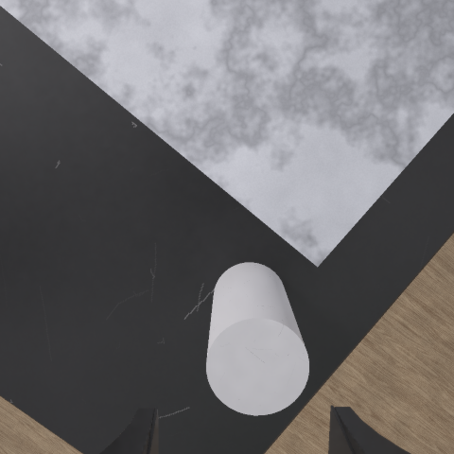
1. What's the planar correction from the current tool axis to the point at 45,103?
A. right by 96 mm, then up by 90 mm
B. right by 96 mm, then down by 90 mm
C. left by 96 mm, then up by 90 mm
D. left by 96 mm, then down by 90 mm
C.
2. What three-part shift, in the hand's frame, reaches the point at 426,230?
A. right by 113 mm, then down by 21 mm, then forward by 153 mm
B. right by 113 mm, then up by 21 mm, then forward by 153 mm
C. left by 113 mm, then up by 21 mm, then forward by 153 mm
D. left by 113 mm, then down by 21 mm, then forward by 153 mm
B.
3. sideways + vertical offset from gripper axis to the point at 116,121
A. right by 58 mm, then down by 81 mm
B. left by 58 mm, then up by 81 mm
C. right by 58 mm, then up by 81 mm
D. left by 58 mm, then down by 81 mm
B.
